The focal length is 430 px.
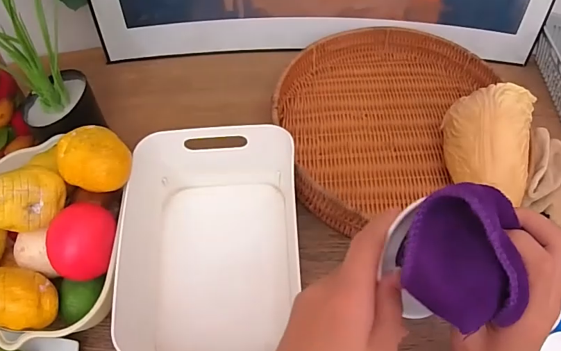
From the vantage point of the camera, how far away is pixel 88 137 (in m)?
0.387

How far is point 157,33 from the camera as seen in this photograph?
2.162ft

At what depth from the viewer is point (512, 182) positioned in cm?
42.5

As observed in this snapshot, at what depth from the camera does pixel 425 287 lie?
0.205 meters

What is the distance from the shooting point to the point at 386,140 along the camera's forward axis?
538 mm

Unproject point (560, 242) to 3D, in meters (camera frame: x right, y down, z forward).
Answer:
(0.172, 0.037, 0.220)

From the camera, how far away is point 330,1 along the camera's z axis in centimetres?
57.5

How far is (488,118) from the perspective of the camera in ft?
1.462

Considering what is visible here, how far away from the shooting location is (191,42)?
654mm

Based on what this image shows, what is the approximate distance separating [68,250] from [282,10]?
428mm

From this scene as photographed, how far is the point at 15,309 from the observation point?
333mm

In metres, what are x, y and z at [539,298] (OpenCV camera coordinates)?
(0.146, 0.066, 0.203)

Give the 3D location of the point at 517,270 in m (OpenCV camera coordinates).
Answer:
(0.125, 0.048, 0.197)

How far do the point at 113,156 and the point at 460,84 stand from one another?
485mm

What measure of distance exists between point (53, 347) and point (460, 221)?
41.3cm
